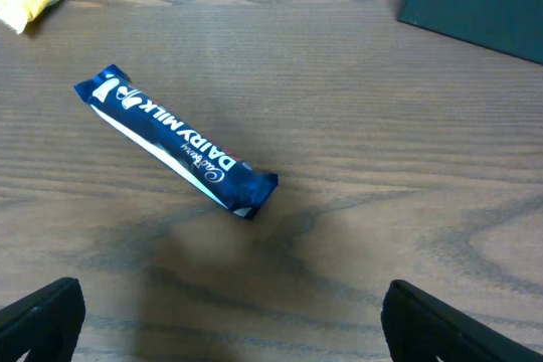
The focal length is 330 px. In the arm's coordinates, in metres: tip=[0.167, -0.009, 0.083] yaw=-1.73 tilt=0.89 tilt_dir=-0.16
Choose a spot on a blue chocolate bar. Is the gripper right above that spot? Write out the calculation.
Blue chocolate bar: at (240, 187)
Going straight down, the gripper lands at: (227, 314)
Offset right in the image ≈ 0.006 m
Offset up in the image ≈ 0.068 m
Image right, in the arm's axes = (cos(yaw), sin(yaw)) = (cos(-1.73), sin(-1.73)) = (-0.159, -0.987)
Image up, in the arm's axes = (-sin(yaw), cos(yaw)) = (0.987, -0.159)
Move = offset right · image right + offset up · image up = 0.006 · (-0.159, -0.987) + 0.068 · (0.987, -0.159) = (0.066, -0.017) m
Goal = tip + move = (0.167, -0.009) + (0.066, -0.017) = (0.233, -0.026) m
Distance to move = √(0.066² + (-0.017)²) = 0.068 m
Lined up (within 0.02 m)? 0.068 ≥ 0.02, so no
